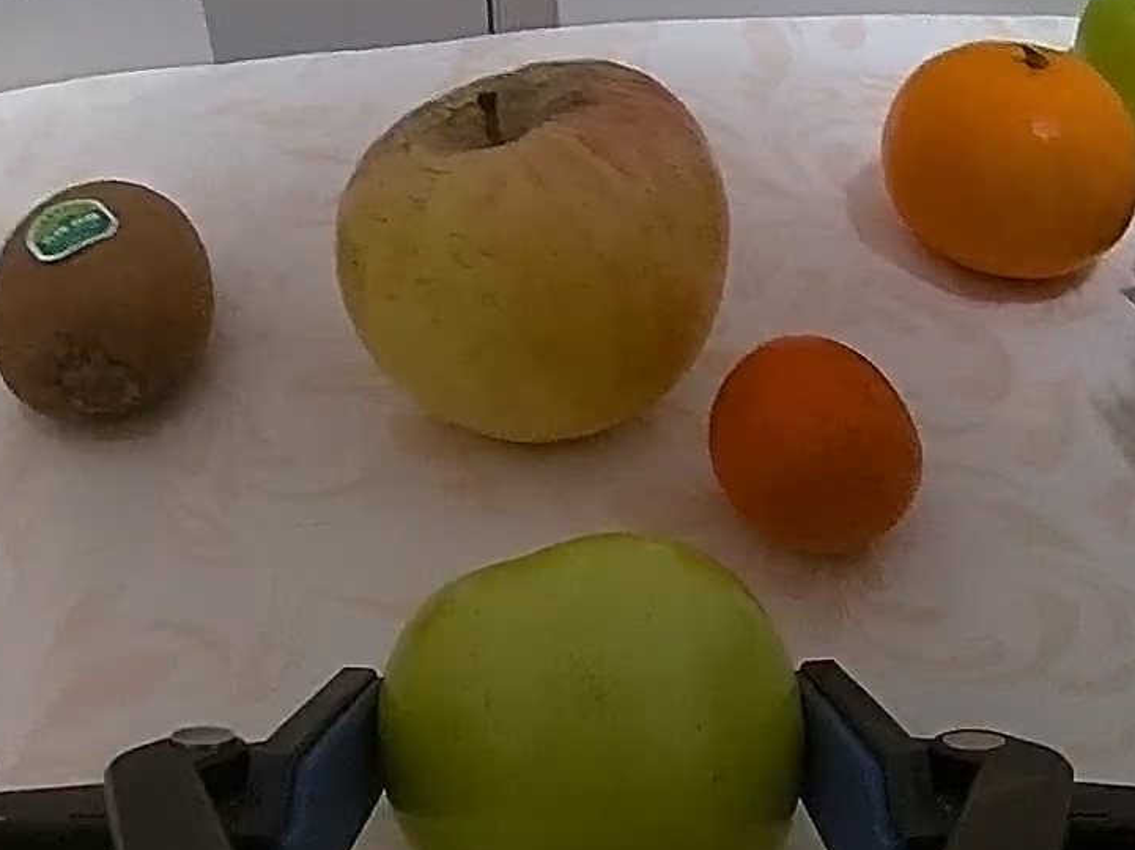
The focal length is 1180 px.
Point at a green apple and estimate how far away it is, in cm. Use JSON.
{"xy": [586, 709], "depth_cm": 12.0}
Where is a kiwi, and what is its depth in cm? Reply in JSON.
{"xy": [104, 282], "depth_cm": 21.3}
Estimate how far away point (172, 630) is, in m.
0.20
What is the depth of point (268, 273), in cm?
26.6
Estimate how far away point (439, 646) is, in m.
0.13
